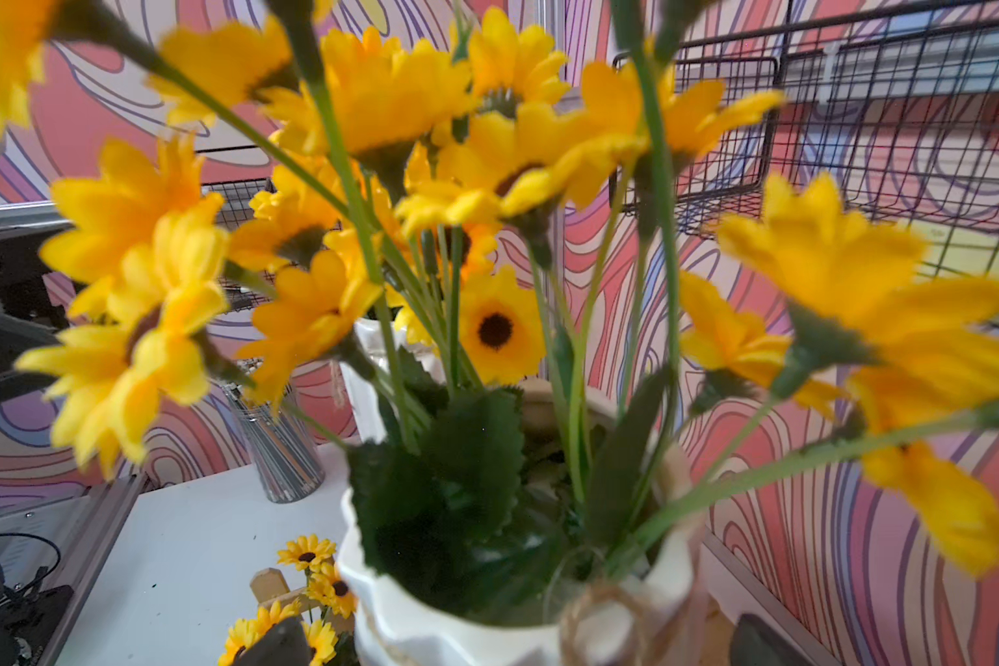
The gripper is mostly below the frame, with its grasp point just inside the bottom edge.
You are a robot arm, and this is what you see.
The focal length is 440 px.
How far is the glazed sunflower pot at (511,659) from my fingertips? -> 2.7 centimeters
